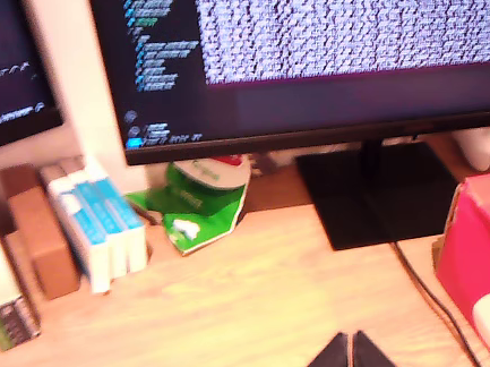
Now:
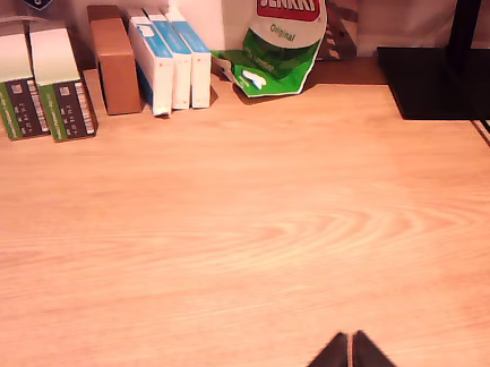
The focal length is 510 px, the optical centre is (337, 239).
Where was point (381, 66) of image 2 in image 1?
[302, 178]
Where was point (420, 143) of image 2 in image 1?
[353, 282]
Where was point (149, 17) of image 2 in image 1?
[70, 178]
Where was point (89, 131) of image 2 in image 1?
[35, 333]
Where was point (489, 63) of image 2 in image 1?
[399, 165]
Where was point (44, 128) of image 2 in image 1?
out of view
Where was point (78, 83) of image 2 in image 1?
[19, 299]
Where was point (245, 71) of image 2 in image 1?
[176, 221]
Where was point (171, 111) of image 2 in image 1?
[110, 284]
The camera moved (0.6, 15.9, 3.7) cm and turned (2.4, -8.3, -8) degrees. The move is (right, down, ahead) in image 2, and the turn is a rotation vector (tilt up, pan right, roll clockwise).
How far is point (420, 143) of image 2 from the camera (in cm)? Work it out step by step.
Same point in image 1: (353, 282)
Lens distortion: small
Without the rotation = (353, 282) rotated by (-2.4, 8.3, 8) degrees = (420, 311)
Shift in y = 311 − 143 = 168 px
Pixels from centre = 311 − 239 = 72 px
Depth = (focal length × move down − pixels from centre × move ahead) ÷ shift = (510 × 15.9 − 72 × 3.7) ÷ 168 = (8109 − 266.4) ÷ 168 = 7842.6 ÷ 168 = 46.7 cm
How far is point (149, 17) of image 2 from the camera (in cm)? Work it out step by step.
Same point in image 1: (70, 178)
Lens distortion: small
Without the rotation = (70, 178) rotated by (-2.4, 8.3, 8) degrees = (168, 173)
Shift in y = 173 − 17 = 156 px
Pixels from centre = 173 − 239 = -66 px
Depth = (focal length × move down − pixels from centre × move ahead) ÷ shift = (510 × 15.9 − (-66) × 3.7) ÷ 156 = (8109 − (-244.2)) ÷ 156 = 8353.2 ÷ 156 = 53.5 cm
